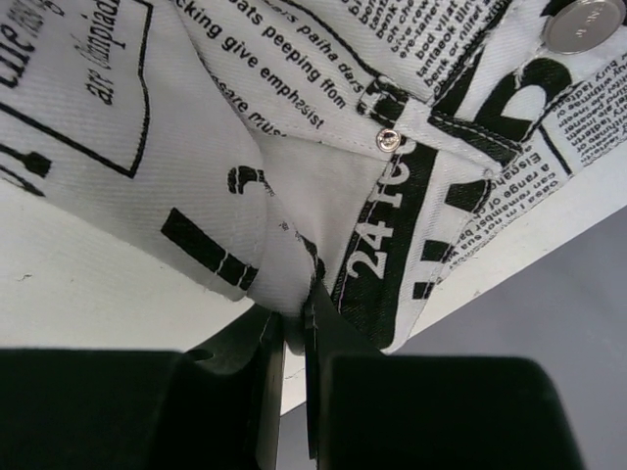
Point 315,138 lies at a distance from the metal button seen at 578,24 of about 8.6 centimetres.
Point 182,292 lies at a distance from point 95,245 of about 4.2 centimetres.
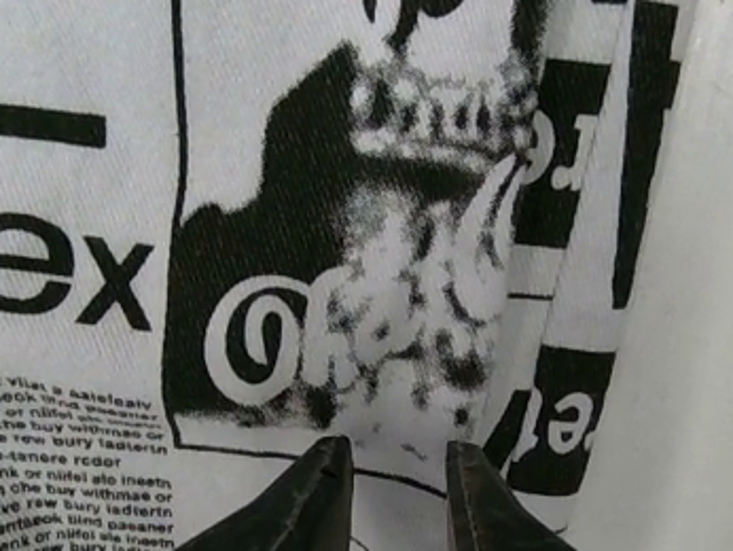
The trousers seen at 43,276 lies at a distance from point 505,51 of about 8.8 centimetres.
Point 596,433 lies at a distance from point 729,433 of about 2.8 centimetres.
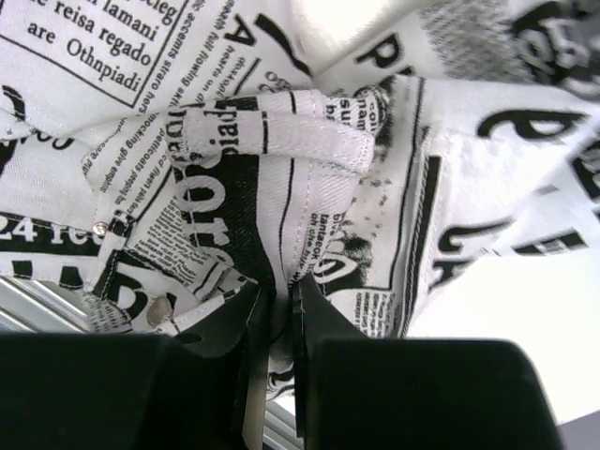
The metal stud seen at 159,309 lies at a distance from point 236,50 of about 15.5 centimetres.
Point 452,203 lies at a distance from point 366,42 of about 8.6 centimetres.
